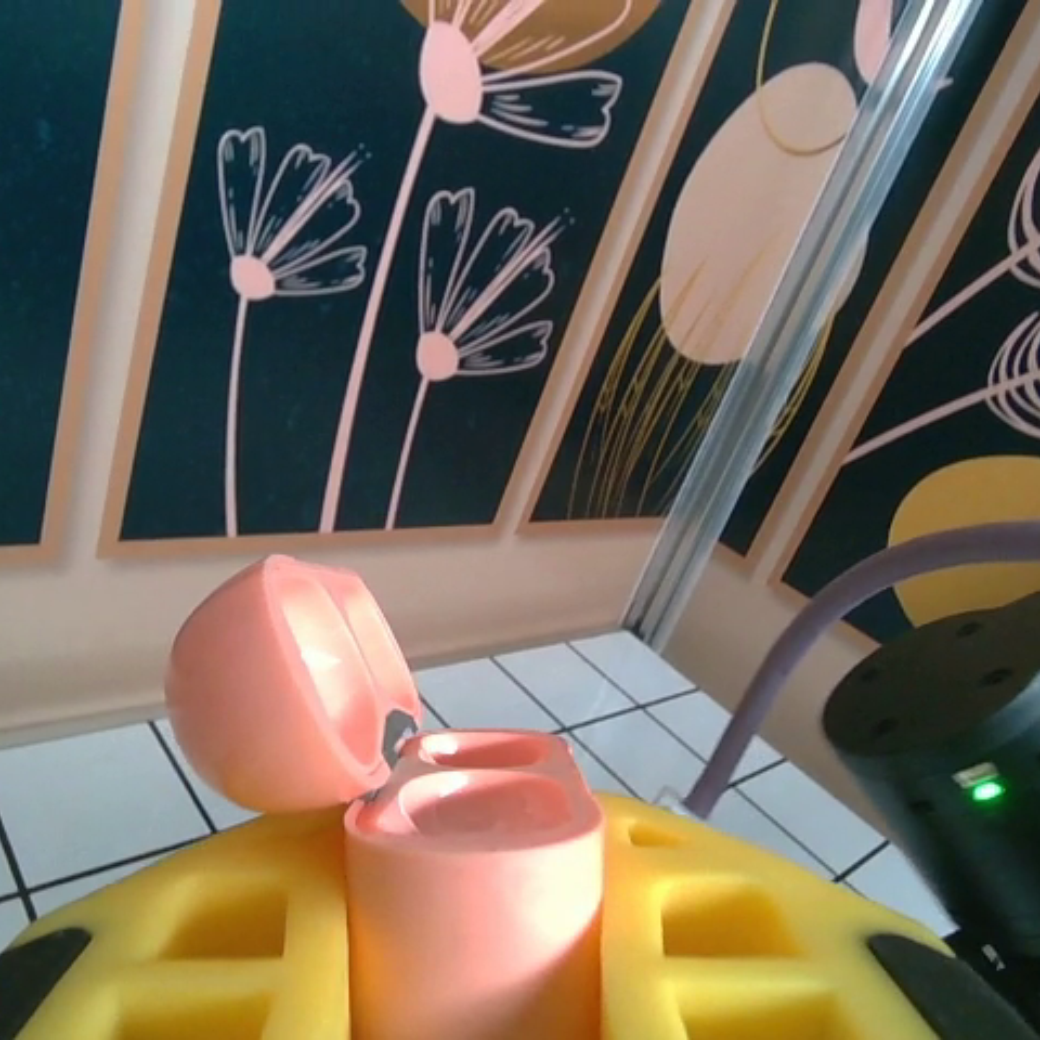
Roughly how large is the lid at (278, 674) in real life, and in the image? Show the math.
True size ≈ 2.3 cm
Edges: (230, 578), (343, 803)
Apparent size = √((343 − 230)² + (803 − 578)²) = 252 px
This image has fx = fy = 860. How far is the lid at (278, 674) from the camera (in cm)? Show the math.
Distance = focal length × true size / apparent size = 860 × 2.3 / 252 = 7.8 cm
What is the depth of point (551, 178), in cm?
56.1
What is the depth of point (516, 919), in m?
0.07
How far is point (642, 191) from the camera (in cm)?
61.9
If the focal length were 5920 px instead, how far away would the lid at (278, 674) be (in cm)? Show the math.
Distance = focal length × true size / apparent size = 5920 × 2.3 / 252 = 54.0 cm
